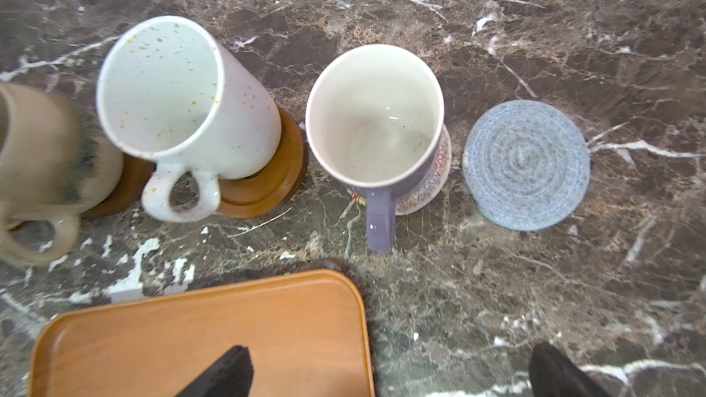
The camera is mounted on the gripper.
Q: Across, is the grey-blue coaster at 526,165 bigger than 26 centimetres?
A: No.
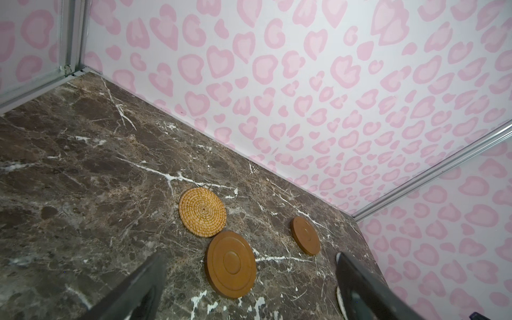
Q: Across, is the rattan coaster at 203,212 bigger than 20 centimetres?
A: No.
